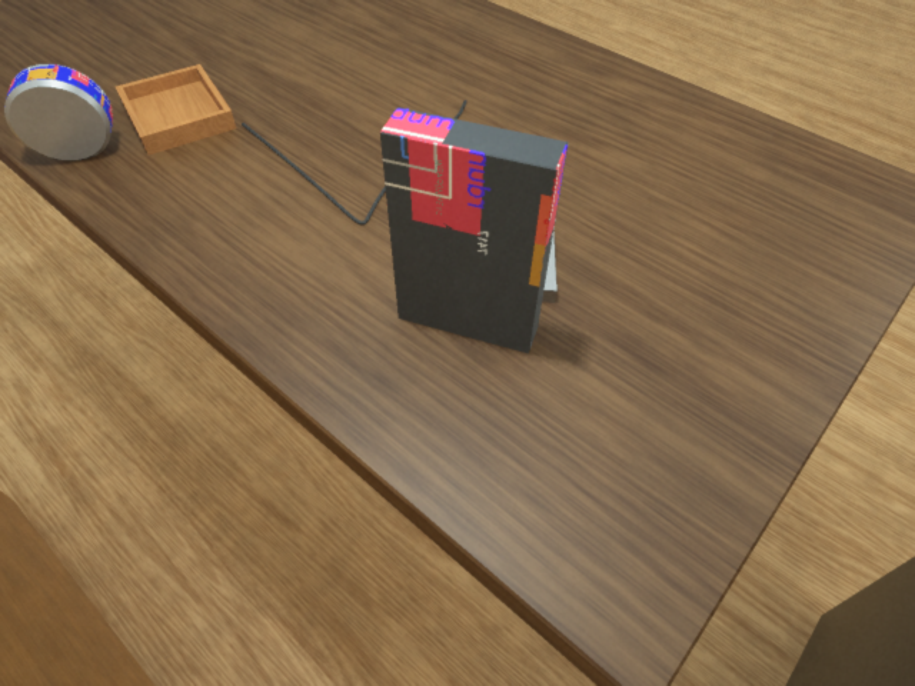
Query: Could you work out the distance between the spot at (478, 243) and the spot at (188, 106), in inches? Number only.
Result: 17.3
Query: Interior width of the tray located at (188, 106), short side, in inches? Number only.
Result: 3.1
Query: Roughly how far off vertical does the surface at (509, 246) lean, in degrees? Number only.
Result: 0
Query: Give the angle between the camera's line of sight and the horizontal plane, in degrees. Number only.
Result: 52
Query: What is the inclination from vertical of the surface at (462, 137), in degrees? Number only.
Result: 90
